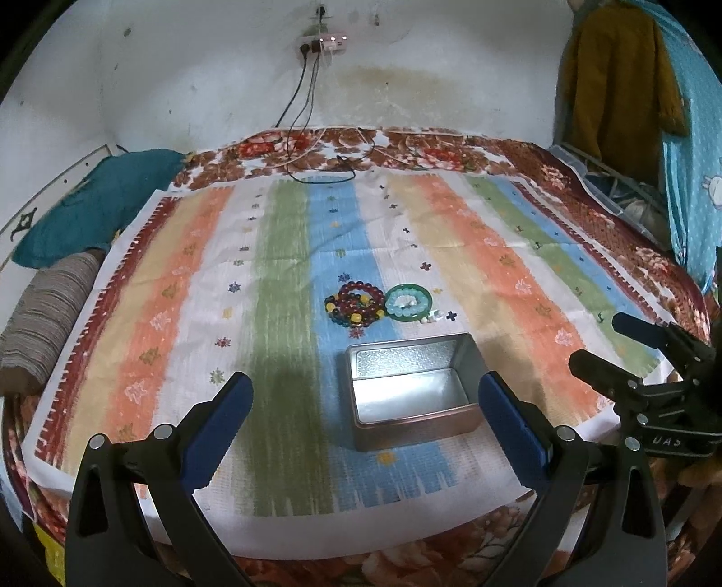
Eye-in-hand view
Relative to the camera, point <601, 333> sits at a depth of 0.37 m.
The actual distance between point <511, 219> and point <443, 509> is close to 0.69 m.
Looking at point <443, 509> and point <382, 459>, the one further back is point <382, 459>.
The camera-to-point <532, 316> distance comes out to 0.41 m.
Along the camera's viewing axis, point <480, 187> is 0.78 m out.
